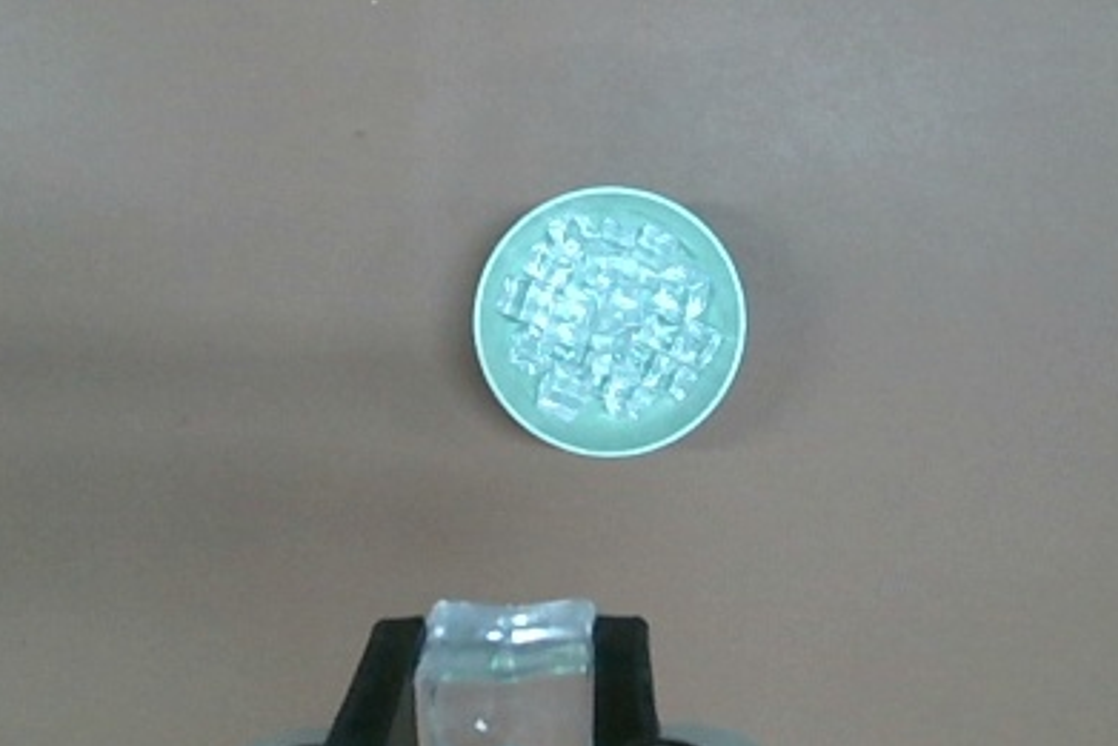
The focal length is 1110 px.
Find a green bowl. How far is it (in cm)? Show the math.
Location: (596, 435)
Opposite edges: (473, 321), (744, 321)
Size in pixels = 744 - 473 = 271 px
Real size ≈ 13.7 cm
Distance = focal length · real size / size in pixels = 1110 · 13.7 / 271 = 56.1 cm
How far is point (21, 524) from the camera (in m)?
0.62
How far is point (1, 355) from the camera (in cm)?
61.0
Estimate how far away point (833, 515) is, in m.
0.61
